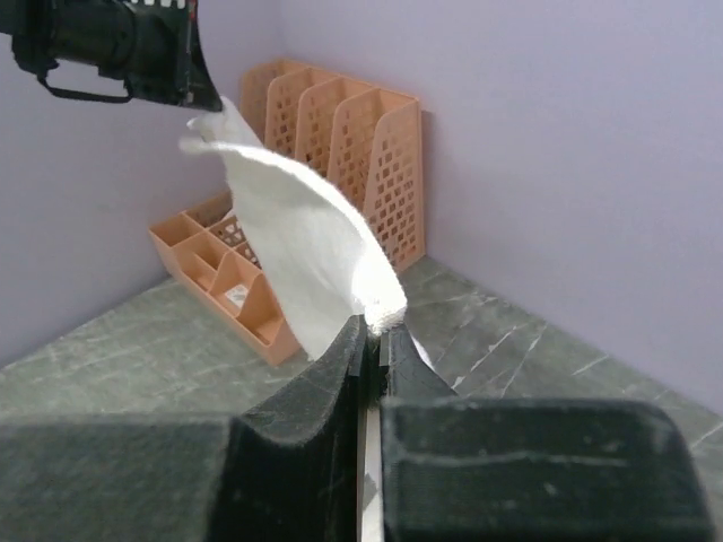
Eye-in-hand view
Point (10, 173) appears at a camera distance of 26.3 inches.
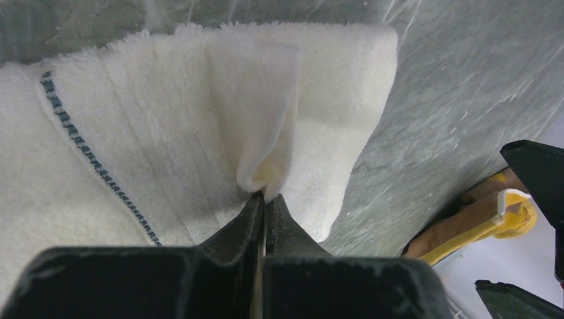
Point (78, 136) appears at a camera distance of 3.6 inches.
